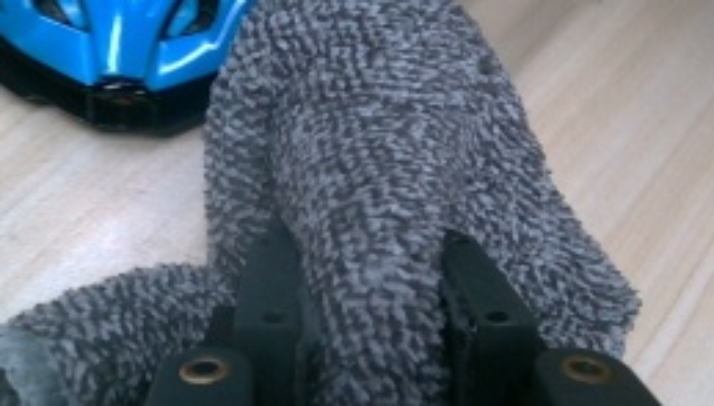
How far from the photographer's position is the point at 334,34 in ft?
0.307

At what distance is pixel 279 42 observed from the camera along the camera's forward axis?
0.094 meters

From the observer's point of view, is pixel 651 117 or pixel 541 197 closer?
pixel 541 197

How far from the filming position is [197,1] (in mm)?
124

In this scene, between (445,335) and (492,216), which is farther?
(492,216)

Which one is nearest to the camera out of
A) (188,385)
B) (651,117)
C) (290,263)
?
(188,385)

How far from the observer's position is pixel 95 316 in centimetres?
7.7

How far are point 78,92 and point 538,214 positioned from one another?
9.0 cm

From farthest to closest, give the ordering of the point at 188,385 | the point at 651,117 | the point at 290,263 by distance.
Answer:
the point at 651,117, the point at 290,263, the point at 188,385

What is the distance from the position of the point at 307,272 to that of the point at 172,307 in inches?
0.81

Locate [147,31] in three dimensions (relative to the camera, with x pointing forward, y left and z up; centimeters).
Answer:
(11.8, 4.2, 3.4)

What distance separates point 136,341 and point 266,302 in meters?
0.020

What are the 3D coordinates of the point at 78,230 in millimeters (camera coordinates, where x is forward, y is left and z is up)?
(120, 58, -6)

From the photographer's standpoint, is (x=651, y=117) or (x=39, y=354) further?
(x=651, y=117)

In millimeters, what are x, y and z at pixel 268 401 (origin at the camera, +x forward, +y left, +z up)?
(69, 10, -23)

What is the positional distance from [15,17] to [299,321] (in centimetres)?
8.9

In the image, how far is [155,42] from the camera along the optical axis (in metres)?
0.119

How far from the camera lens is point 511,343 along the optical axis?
70mm

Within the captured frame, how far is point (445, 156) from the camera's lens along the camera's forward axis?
0.293ft

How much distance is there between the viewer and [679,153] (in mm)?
165

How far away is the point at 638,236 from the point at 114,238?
123 millimetres

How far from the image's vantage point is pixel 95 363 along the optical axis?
7.3 cm
